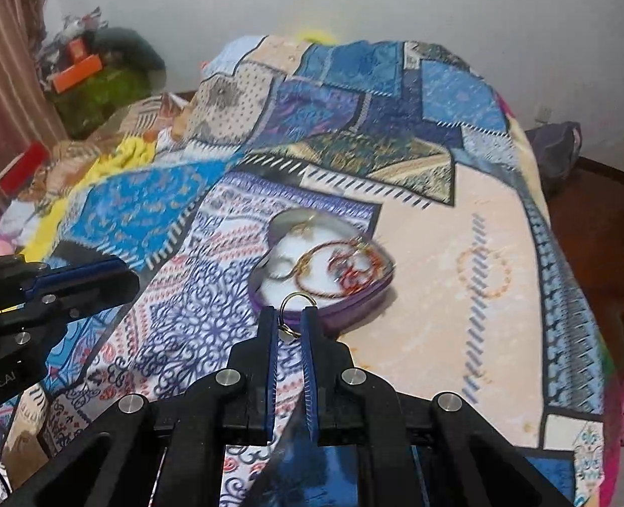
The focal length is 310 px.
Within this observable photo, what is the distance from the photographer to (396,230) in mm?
269

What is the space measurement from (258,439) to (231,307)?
160 mm

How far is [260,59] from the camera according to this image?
635mm

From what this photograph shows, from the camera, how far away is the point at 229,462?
138 millimetres

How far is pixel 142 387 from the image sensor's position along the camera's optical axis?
17.2 cm

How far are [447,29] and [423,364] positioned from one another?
57.18 inches

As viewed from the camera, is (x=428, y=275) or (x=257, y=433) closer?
(x=257, y=433)

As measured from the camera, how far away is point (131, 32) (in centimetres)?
112.4

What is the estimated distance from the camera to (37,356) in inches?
2.87

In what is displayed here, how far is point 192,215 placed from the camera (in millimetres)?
286

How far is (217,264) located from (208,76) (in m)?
0.607

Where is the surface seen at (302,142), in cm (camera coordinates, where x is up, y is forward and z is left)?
(12.6, 34.0, 0.9)

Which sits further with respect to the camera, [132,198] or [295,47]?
[295,47]

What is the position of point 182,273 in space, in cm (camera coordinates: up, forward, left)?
(-1.8, 25.4, 11.2)

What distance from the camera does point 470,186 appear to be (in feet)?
1.016

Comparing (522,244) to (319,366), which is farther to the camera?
(522,244)

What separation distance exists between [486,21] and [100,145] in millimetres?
1691

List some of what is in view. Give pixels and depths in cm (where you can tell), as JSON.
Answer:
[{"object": "purple heart-shaped tin", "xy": [358, 304], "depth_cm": 19.8}, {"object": "gold bangle", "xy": [284, 310]}]
